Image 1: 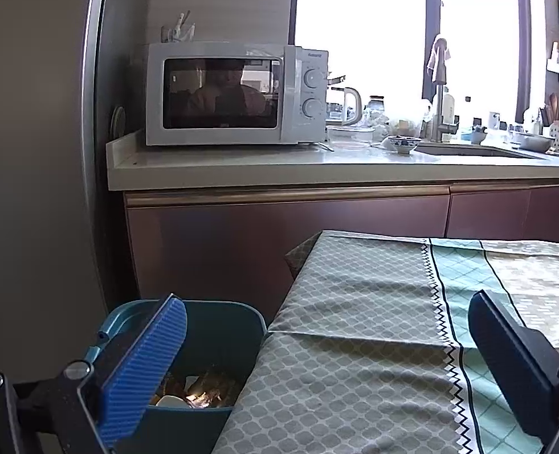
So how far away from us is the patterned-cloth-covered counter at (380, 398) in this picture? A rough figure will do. 22 centimeters
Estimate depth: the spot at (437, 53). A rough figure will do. 99 centimeters
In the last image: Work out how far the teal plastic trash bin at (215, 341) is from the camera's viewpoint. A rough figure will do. 44 centimeters
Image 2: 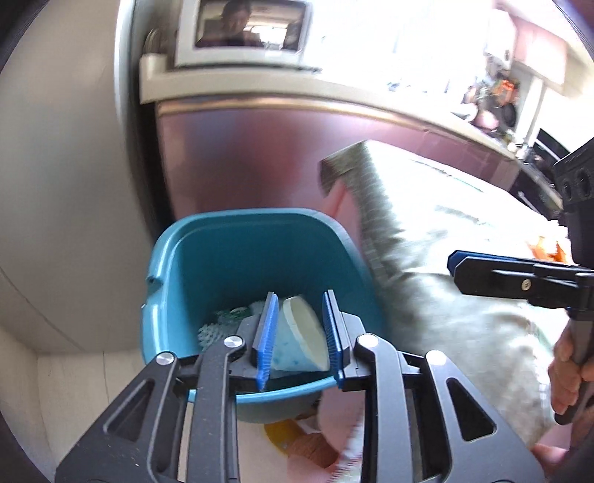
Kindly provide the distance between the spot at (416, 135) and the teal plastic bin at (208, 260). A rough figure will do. 65 centimeters
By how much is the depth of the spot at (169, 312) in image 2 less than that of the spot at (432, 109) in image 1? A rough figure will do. 105 centimeters
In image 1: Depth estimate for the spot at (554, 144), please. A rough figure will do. 135 centimeters
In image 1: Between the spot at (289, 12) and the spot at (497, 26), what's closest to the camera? the spot at (289, 12)
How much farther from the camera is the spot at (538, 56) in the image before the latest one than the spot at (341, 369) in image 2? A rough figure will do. 131 centimeters
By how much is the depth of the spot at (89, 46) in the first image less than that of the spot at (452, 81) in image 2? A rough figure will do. 73 centimeters
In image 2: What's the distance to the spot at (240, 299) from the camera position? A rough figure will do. 30 centimeters
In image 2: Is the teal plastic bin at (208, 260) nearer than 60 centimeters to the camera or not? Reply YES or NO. YES
